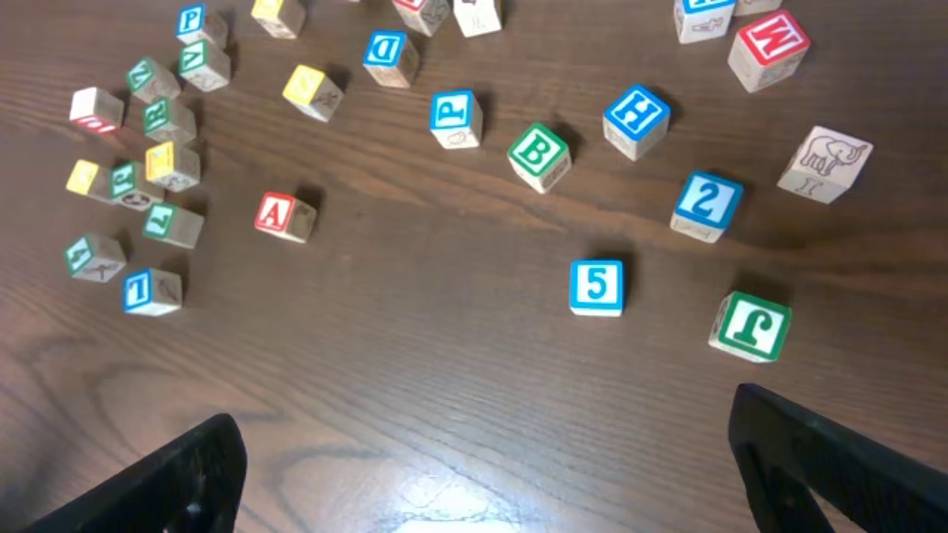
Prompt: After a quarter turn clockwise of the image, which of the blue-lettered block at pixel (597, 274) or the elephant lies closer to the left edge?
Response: The blue-lettered block.

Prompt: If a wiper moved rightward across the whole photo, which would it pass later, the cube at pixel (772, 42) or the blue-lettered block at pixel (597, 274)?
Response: The cube.

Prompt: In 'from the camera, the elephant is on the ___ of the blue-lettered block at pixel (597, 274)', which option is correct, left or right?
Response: Right.

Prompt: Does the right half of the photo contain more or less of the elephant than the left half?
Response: More.

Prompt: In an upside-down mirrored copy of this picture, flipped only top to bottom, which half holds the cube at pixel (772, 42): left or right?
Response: Right.

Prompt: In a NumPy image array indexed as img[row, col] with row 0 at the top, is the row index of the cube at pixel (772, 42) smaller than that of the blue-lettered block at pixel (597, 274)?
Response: Yes.

